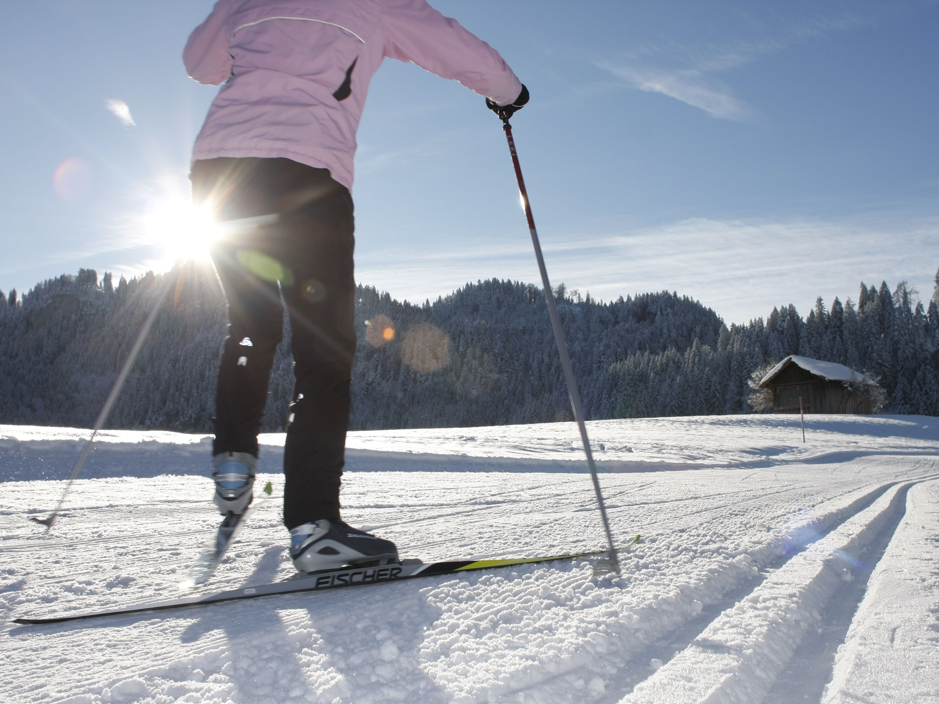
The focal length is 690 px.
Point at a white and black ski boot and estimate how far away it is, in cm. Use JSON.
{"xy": [337, 547], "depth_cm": 169.8}
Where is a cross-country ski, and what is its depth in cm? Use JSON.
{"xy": [327, 581], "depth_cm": 159.7}
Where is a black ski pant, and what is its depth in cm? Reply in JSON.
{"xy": [311, 302], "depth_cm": 186.0}
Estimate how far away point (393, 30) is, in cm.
209.2
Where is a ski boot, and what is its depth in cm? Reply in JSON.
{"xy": [232, 493], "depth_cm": 199.6}
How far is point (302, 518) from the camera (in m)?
1.738
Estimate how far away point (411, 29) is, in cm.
208.4
